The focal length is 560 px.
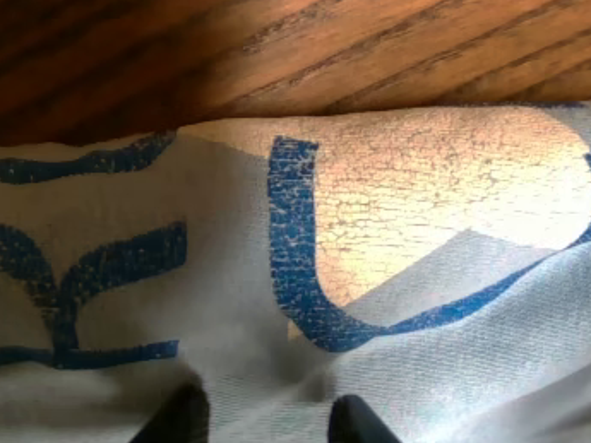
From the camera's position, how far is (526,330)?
115 mm

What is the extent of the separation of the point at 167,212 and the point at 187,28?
0.029 meters

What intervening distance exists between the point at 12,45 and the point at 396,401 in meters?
0.094

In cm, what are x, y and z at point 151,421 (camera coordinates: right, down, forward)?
(-2.0, 2.8, 7.8)

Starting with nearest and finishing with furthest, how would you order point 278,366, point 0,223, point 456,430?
point 0,223 < point 278,366 < point 456,430

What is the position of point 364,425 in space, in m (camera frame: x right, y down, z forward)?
(0.009, 0.028, 0.078)

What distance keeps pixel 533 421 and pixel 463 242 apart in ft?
0.221

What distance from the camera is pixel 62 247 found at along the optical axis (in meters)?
0.078

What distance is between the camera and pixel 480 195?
9.2 centimetres

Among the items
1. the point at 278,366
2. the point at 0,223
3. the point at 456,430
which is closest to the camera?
the point at 0,223

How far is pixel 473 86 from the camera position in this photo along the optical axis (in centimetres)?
10.4

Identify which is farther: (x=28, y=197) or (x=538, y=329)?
(x=538, y=329)

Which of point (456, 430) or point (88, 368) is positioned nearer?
point (88, 368)

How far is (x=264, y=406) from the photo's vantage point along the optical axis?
0.344 ft

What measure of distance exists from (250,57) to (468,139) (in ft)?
0.124

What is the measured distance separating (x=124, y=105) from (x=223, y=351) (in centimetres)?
4.4

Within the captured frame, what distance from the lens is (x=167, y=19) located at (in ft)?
0.277

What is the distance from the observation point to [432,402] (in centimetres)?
11.5

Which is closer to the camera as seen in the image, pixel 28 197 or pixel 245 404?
pixel 28 197

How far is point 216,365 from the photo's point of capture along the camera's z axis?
0.096m

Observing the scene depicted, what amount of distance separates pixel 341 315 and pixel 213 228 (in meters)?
0.028

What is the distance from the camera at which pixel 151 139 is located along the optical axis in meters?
0.084

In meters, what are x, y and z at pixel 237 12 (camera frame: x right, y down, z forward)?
(-0.009, -0.033, 0.087)
